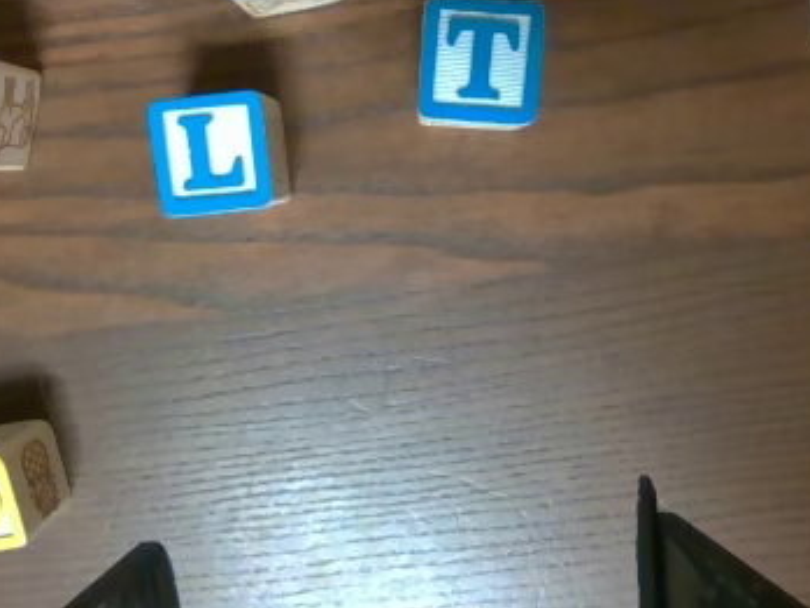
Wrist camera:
> Give your best guess for how wide the blue block at column 480, row 31 is. I need it in cm. Digits only.
3.0
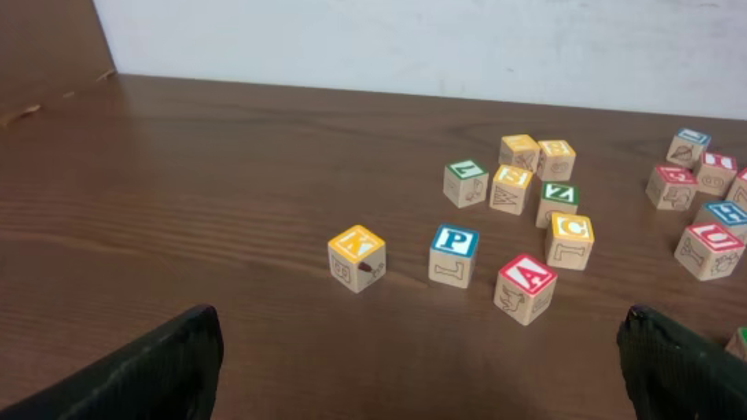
> Give your best guess for how wide the block at column 526, row 277 is. I need it in cm. Digits only.
4.0
